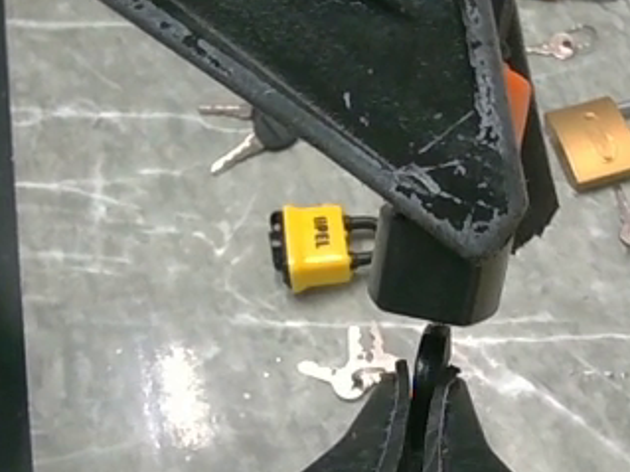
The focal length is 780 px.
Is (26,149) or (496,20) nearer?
(496,20)

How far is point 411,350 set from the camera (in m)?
0.431

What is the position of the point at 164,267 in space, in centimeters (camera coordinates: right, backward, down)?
(-8.8, -48.4, 2.0)

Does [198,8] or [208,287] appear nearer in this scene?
[198,8]

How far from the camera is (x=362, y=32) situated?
0.379 ft

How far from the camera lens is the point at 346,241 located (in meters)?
0.448

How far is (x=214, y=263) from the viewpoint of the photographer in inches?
18.92

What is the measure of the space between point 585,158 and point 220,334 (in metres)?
0.241

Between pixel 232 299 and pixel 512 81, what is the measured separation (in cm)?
35.6

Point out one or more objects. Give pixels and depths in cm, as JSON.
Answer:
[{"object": "padlock", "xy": [514, 91], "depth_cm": 12.5}, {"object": "thin dark key", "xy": [433, 350], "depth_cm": 14.2}]

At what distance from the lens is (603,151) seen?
46.0 cm

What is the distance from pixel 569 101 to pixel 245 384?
274 mm

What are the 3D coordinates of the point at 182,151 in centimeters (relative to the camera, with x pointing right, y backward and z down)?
(-8.3, -52.6, -5.4)

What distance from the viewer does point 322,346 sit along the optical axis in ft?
1.449

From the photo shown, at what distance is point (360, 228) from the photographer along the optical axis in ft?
1.521

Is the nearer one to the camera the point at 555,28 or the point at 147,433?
the point at 147,433

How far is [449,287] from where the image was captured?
0.405ft

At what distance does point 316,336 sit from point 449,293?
32.6 centimetres
